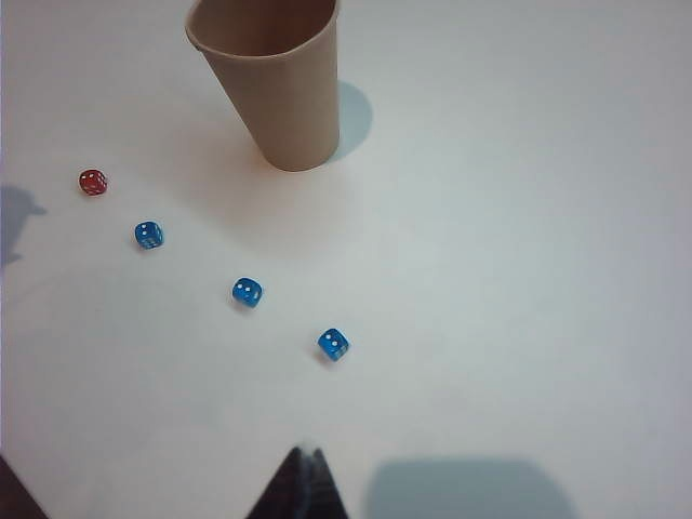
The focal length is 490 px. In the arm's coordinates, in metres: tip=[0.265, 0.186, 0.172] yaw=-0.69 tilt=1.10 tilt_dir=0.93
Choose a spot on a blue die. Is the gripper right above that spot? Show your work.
Blue die: pixel (332, 343)
Going straight down, the gripper lands at: (362, 511)
Gap right in the image ≈ -0.014 m
Gap up in the image ≈ 0.072 m
Image right, in the arm's axes = (cos(yaw), sin(yaw)) = (cos(-0.69), sin(-0.69)) = (0.771, -0.637)
Image up, in the arm's axes = (-sin(yaw), cos(yaw)) = (0.637, 0.771)
Move = gap right * image right + gap up * image up = -0.014 * (0.771, -0.637) + 0.072 * (0.637, 0.771) = (0.035, 0.064) m
Goal = tip + move = (0.265, 0.186) + (0.035, 0.064) = (0.300, 0.250) m
Distance to move = sqrt(0.035^2 + 0.064^2) = 0.073 m
Lined up (within 0.02 m)? 0.073 >= 0.02, so no
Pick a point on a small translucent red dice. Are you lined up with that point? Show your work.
Small translucent red dice: pixel (92, 181)
Going straight down, the gripper lands at: (362, 511)
Gap right in the image ≈ -0.170 m
Gap up in the image ≈ 0.181 m
Image right, in the arm's axes = (cos(yaw), sin(yaw)) = (cos(-0.69), sin(-0.69)) = (0.771, -0.637)
Image up, in the arm's axes = (-sin(yaw), cos(yaw)) = (0.637, 0.771)
Move = gap right * image right + gap up * image up = -0.170 * (0.771, -0.637) + 0.181 * (0.637, 0.771) = (-0.016, 0.248) m
Goal = tip + move = (0.265, 0.186) + (-0.016, 0.248) = (0.249, 0.434) m
Distance to move = sqrt((-0.016)^2 + 0.248^2) = 0.249 m
Lined up (within 0.02 m)? 0.249 >= 0.02, so no
